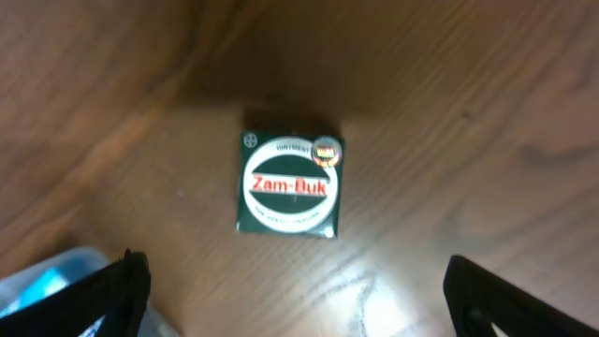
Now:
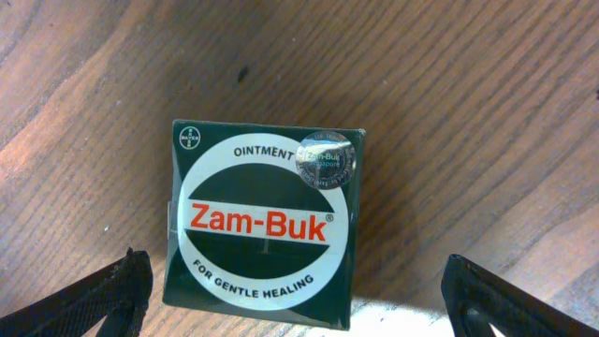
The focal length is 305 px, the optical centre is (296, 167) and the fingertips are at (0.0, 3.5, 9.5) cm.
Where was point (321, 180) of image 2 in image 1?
[323, 162]
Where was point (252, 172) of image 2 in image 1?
[286, 159]
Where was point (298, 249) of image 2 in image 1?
[311, 198]
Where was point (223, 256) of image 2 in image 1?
[271, 203]
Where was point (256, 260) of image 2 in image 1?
[289, 205]
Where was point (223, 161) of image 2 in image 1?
[270, 153]
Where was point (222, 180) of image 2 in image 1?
[270, 163]
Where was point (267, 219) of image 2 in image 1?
[295, 183]
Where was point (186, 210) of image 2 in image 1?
[249, 180]
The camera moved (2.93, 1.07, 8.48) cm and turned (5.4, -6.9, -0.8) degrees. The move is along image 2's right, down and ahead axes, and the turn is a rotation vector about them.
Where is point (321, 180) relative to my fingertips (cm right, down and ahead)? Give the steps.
Same point in image 1: (323, 162)
Lens distortion: small
Corrected for the turn = (323, 162) rotated by (-5.4, 6.9, 0.8) degrees = (361, 192)
Shift in x = 361 - 321 = 40 px
Pixels from centre = 361 - 296 = 65 px
Depth = (focal length * move right - pixels from centre * move ahead) / shift = (305 * 2.93 - 65 * 8.48) / 40 = (893.65 - 551.2) / 40 = 342.45 / 40 = 8.6 cm
Right of the camera = (x - centre x) * depth / focal length = (321 - 296) * 8.6 / 305 = 0.7 cm
Down from the camera = (y - centre y) * depth / focal length = (180 - 167) * 8.6 / 305 = 0.4 cm
Offset = (right, down, depth) - fingertips = (0.7, 0.4, 8.6) - (0.0, 3.5, 9.5) = (0.7, -3.1, -0.9) cm
Between the fingers? no
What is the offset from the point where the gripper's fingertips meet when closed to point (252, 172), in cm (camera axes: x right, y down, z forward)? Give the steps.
Same point in image 1: (286, 159)
Lens distortion: small
Corrected for the turn = (286, 159) rotated by (-5.4, 6.9, 0.8) degrees = (323, 188)
Shift in x = 323 - 252 = 71 px
Pixels from centre = 323 - 296 = 27 px
Depth = (focal length * move right - pixels from centre * move ahead) / shift = (305 * 2.93 - 27 * 8.48) / 71 = (893.65 - 228.96) / 71 = 664.69 / 71 = 9.4 cm
Right of the camera = (x - centre x) * depth / focal length = (252 - 296) * 9.4 / 305 = -1.4 cm
Down from the camera = (y - centre y) * depth / focal length = (172 - 167) * 9.4 / 305 = 0.2 cm
Offset = (right, down, depth) - fingertips = (-1.4, 0.2, 9.4) - (0.0, 3.5, 9.5) = (-1.4, -3.3, -0.1) cm
Between the fingers? no
